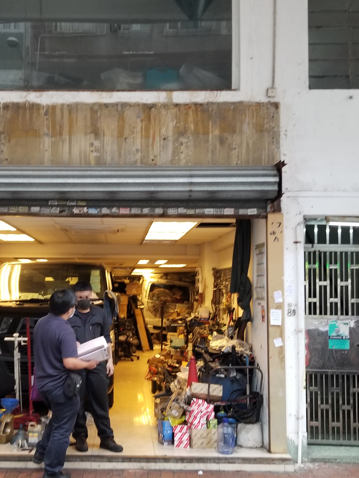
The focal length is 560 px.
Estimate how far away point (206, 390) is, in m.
5.70
